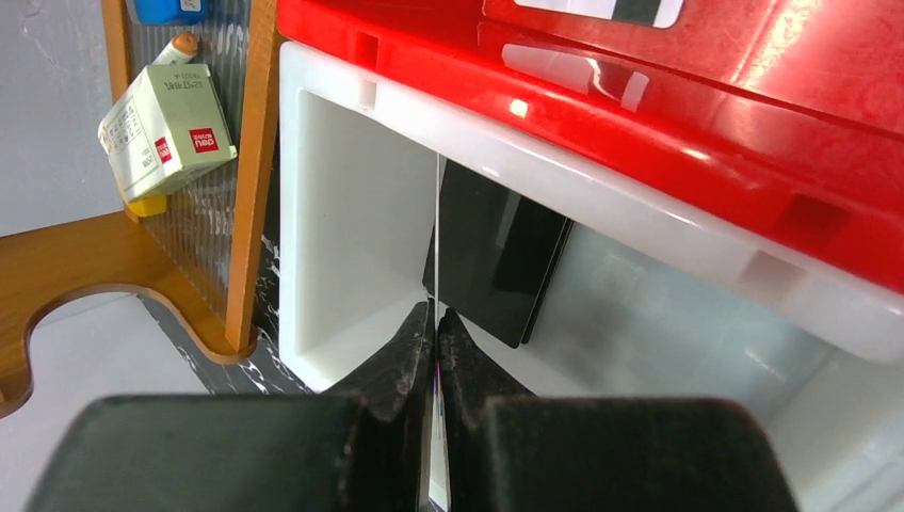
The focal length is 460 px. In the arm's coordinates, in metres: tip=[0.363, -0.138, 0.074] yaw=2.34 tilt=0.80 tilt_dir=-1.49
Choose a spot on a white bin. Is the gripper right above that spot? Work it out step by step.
White bin: at (353, 213)
Going straight down, the gripper lands at: (516, 265)
Offset right in the picture ≈ -0.036 m
Offset up in the picture ≈ 0.028 m
Picture right, in the arm's axes = (cos(yaw), sin(yaw)) = (cos(2.34), sin(2.34)) = (-0.696, 0.718)
Picture up, in the arm's axes = (-sin(yaw), cos(yaw)) = (-0.718, -0.696)
Move = offset right × picture right + offset up × picture up = -0.036 × (-0.696, 0.718) + 0.028 × (-0.718, -0.696) = (0.005, -0.045) m
Target = tip + move = (0.363, -0.138) + (0.005, -0.045) = (0.368, -0.183) m
Distance to move = √(0.005² + (-0.045)²) = 0.045 m
Lined up (within 0.02 m)? 0.045 ≥ 0.02, so no
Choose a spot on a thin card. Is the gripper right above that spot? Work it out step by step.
Thin card: at (437, 236)
Going straight down, the gripper lands at: (516, 265)
Offset right in the picture ≈ -0.038 m
Offset up in the picture ≈ 0.006 m
Picture right, in the arm's axes = (cos(yaw), sin(yaw)) = (cos(2.34), sin(2.34)) = (-0.696, 0.718)
Picture up, in the arm's axes = (-sin(yaw), cos(yaw)) = (-0.718, -0.696)
Move = offset right × picture right + offset up × picture up = -0.038 × (-0.696, 0.718) + 0.006 × (-0.718, -0.696) = (0.022, -0.031) m
Target = tip + move = (0.363, -0.138) + (0.022, -0.031) = (0.385, -0.169) m
Distance to move = √(0.022² + (-0.031)²) = 0.038 m
Lined up (within 0.02 m)? 0.038 ≥ 0.02, so no
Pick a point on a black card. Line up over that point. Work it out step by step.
Black card: at (496, 257)
Going straight down, the gripper lands at: (516, 265)
Offset right in the picture ≈ -0.010 m
Offset up in the picture ≈ 0.001 m
Picture right, in the arm's axes = (cos(yaw), sin(yaw)) = (cos(2.34), sin(2.34)) = (-0.696, 0.718)
Picture up, in the arm's axes = (-sin(yaw), cos(yaw)) = (-0.718, -0.696)
Move = offset right × picture right + offset up × picture up = -0.010 × (-0.696, 0.718) + 0.001 × (-0.718, -0.696) = (0.006, -0.008) m
Target = tip + move = (0.363, -0.138) + (0.006, -0.008) = (0.369, -0.146) m
Distance to move = √(0.006² + (-0.008)²) = 0.010 m
Lined up before the move (within 0.02 m)? 0.010 < 0.02, so yes
